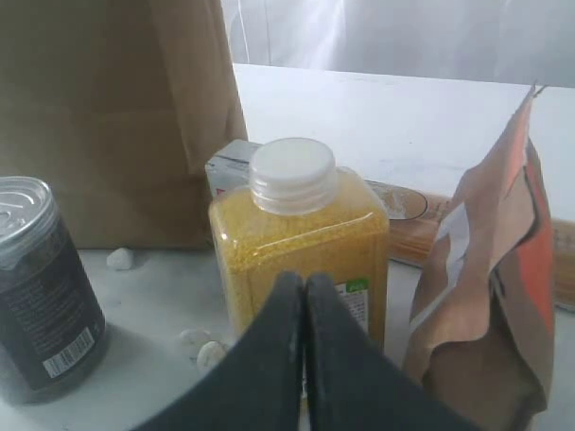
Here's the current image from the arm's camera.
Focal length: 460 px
For alignment with the pouch, would you move the gripper left or right?
right
How far is the can from the end effector fingertips?
20.4 cm
Is the bottle still farther away than 20 cm along the line the tool tip is pointing?
no
